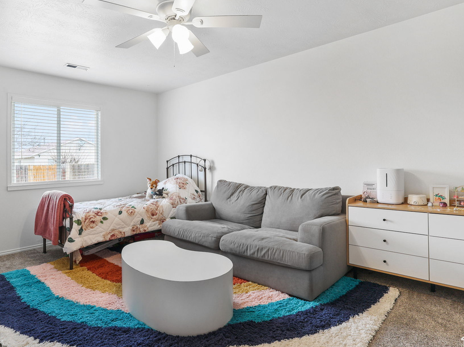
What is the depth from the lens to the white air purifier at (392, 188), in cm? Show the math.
Opposite edges: (390, 168), (390, 204)
Real size across the view ≈ 32.1 cm
Size in pixels = 204 - 168 = 36 px
Focal length ≈ 300 px
Depth = focal length · real size / size in pixels = 300 · 32.1 / 36 = 267.5 cm
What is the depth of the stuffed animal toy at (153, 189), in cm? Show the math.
Opposite edges: (150, 178), (150, 198)
Real size across the view ≈ 30.1 cm
Size in pixels = 198 - 178 = 20 px
Depth = focal length · real size / size in pixels = 300 · 30.1 / 20 = 451.5 cm
